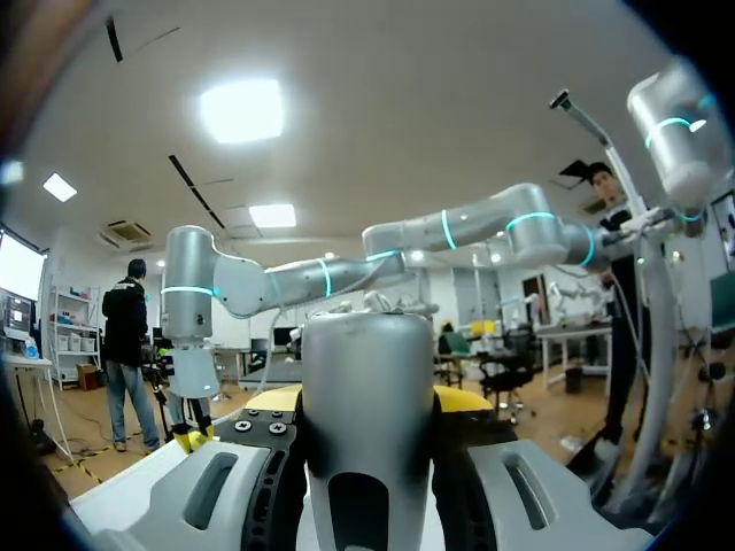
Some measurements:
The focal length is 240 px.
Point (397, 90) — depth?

138.2 cm

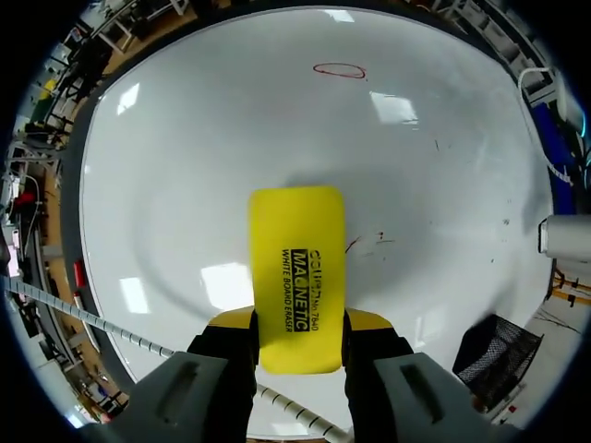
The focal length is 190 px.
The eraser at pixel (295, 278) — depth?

8.8 cm

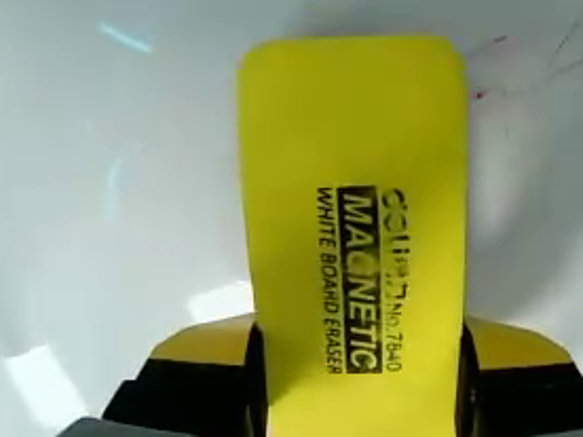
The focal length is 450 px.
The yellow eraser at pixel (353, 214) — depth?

8.8 cm

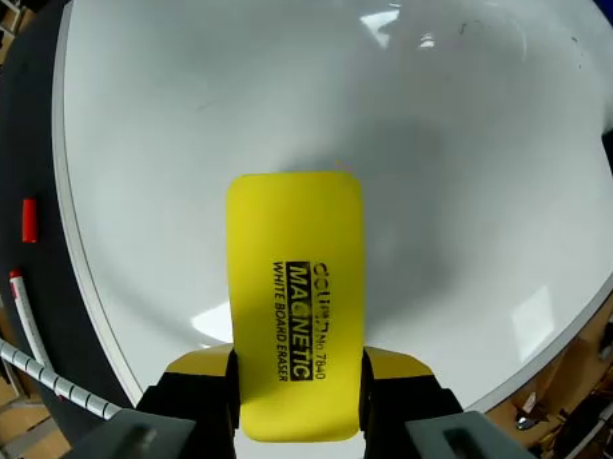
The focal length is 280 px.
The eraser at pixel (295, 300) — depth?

8.8 cm

